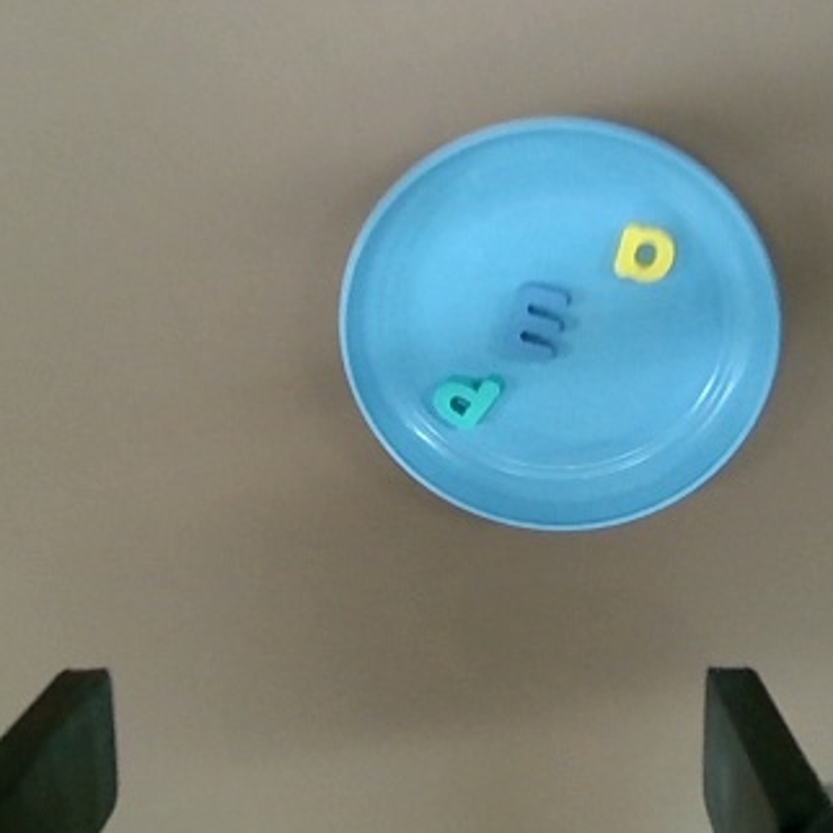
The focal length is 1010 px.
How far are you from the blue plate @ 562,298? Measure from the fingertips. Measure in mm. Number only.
306
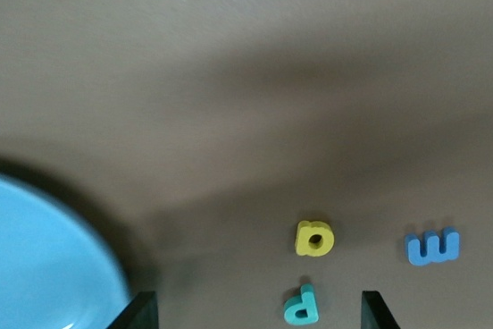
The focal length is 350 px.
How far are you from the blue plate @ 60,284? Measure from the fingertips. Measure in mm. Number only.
158
